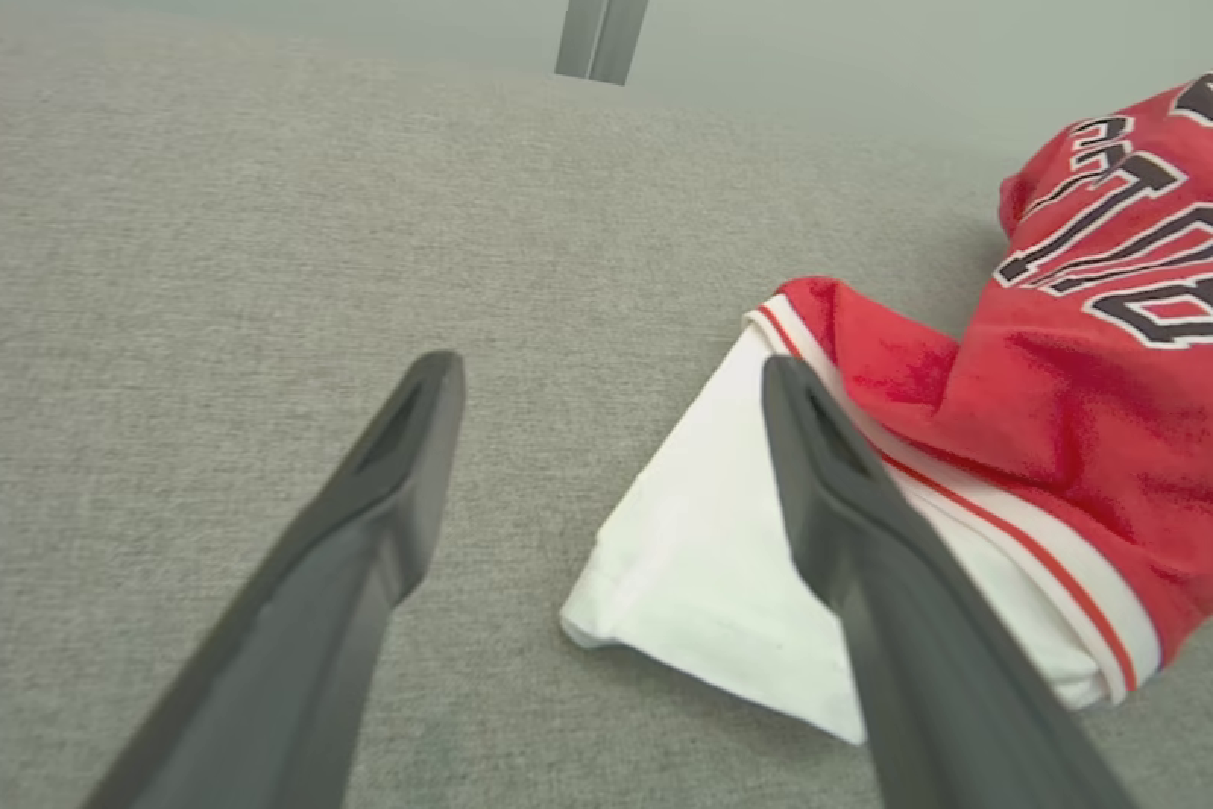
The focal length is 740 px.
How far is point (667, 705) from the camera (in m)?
0.169
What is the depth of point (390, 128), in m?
0.323
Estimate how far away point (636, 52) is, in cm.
75.7
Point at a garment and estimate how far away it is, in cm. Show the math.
Location: (1113, 440)
Opposite edges: (864, 296), (1088, 703)
Size in the image = √((1088 - 864)² + (703 - 296)²) = 465 px
Physical size ≈ 12.9 cm
Depth = focal length × physical size / size in the image = 740 × 12.9 / 465 = 20.5 cm
